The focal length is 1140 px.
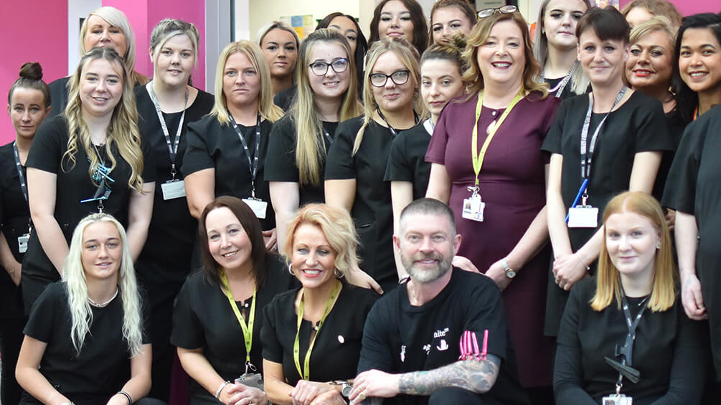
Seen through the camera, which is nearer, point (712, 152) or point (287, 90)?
point (712, 152)

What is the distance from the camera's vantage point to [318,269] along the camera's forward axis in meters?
3.60

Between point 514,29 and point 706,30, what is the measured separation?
1.96 feet

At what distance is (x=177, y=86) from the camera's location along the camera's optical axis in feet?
14.8

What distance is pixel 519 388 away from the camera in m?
3.50

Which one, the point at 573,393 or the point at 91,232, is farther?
the point at 91,232

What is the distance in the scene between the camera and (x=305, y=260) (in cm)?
359

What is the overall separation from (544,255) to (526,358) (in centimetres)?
33

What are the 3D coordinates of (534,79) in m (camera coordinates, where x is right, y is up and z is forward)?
(0.57, 0.41, 3.75)

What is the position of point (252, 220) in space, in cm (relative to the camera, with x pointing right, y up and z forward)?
(-37, -6, 391)

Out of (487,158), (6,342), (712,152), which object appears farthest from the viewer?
(6,342)

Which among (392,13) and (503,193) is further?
(392,13)

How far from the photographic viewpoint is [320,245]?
3.59m

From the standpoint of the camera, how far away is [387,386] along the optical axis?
335cm

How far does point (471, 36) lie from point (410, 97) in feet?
1.19

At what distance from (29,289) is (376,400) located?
1529 mm

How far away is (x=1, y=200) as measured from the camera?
4370 millimetres

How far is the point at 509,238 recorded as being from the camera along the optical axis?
362 centimetres

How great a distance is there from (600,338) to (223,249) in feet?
4.36

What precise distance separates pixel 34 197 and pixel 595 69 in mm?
2045

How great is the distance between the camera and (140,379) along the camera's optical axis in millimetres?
4000

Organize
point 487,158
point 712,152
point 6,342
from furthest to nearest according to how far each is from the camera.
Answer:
point 6,342 > point 487,158 > point 712,152

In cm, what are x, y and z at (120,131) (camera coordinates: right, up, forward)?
(-88, 26, 423)
